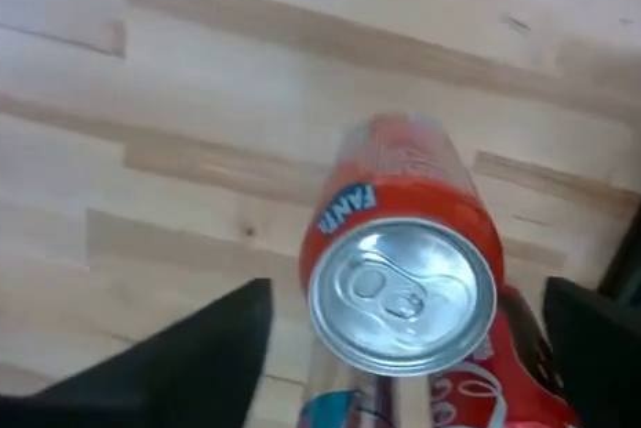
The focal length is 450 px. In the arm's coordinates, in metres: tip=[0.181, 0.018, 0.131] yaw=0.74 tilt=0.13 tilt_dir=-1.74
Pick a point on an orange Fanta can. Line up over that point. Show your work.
Orange Fanta can: pixel (404, 278)
Going straight down, the gripper lands at: (418, 266)
Gap right in the image: about -0.003 m
Gap up in the image: about -0.004 m
Image right, in the arm's axes = (cos(yaw), sin(yaw)) = (cos(0.74), sin(0.74)) = (0.738, 0.674)
Image up, in the arm's axes = (-sin(yaw), cos(yaw)) = (-0.674, 0.738)
Move = gap right * image right + gap up * image up = -0.003 * (0.738, 0.674) + (-0.004) * (-0.674, 0.738) = (0.000, -0.005) m
Goal = tip + move = (0.181, 0.018) + (0.000, -0.005) = (0.181, 0.013) m
Length of the move = sqrt(0.000^2 + (-0.005)^2) = 0.005 m
Lined up already (within 0.02 m)? 0.005 < 0.02, so yes
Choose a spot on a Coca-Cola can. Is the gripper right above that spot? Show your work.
Coca-Cola can: pixel (514, 407)
Going straight down, the gripper lands at: (418, 266)
Gap right in the image: about 0.041 m
Gap up in the image: about -0.074 m
Image right, in the arm's axes = (cos(yaw), sin(yaw)) = (cos(0.74), sin(0.74)) = (0.738, 0.674)
Image up, in the arm's axes = (-sin(yaw), cos(yaw)) = (-0.674, 0.738)
Move = gap right * image right + gap up * image up = 0.041 * (0.738, 0.674) + (-0.074) * (-0.674, 0.738) = (0.080, -0.027) m
Goal = tip + move = (0.181, 0.018) + (0.080, -0.027) = (0.261, -0.009) m
Length of the move = sqrt(0.080^2 + (-0.027)^2) = 0.084 m
Lined up (within 0.02 m)? 0.084 >= 0.02, so no
